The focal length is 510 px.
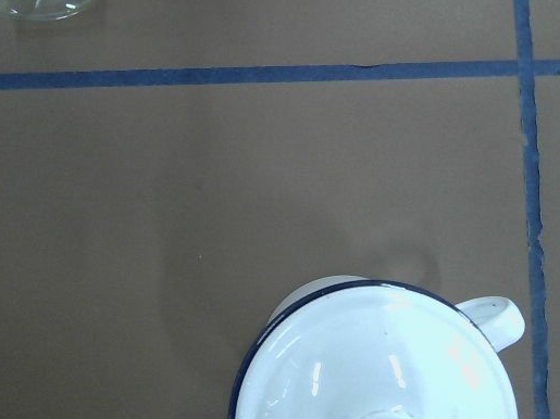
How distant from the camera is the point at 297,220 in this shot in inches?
11.65

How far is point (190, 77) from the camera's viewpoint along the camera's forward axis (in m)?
0.300

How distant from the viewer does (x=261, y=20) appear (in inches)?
11.85

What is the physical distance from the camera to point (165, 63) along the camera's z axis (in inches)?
11.82

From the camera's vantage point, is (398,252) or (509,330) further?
(398,252)

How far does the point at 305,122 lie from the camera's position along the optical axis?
298 mm

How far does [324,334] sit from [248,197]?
126 mm

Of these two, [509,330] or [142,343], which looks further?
[142,343]

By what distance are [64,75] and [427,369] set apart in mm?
255

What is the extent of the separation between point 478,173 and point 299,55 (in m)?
0.127

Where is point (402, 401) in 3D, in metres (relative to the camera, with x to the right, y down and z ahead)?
(0.044, 0.070, 0.183)

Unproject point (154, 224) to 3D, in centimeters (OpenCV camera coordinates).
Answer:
(-7.3, 0.9, 29.6)

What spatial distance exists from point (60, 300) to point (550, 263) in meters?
0.286

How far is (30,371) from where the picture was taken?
0.958 ft

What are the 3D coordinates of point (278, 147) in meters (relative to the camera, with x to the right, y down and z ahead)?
(-0.001, -0.037, 0.298)

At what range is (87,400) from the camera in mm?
291

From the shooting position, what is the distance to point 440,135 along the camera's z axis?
29.8 cm

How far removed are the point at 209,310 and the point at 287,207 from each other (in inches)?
2.95

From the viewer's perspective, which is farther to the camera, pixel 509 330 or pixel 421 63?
pixel 421 63

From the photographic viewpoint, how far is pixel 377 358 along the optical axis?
0.185m
